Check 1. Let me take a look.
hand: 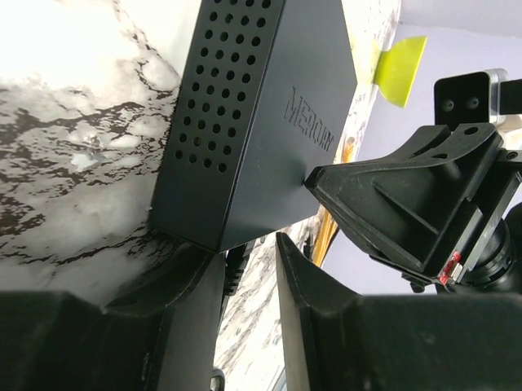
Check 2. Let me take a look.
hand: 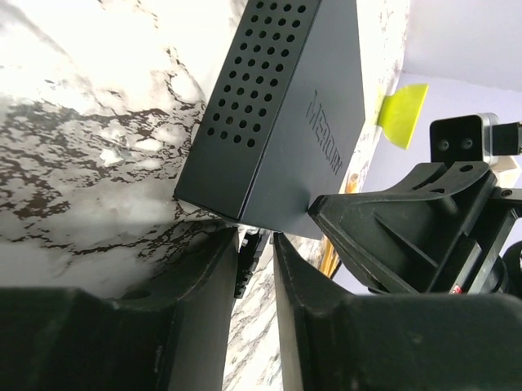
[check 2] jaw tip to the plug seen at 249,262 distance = 1 centimeter
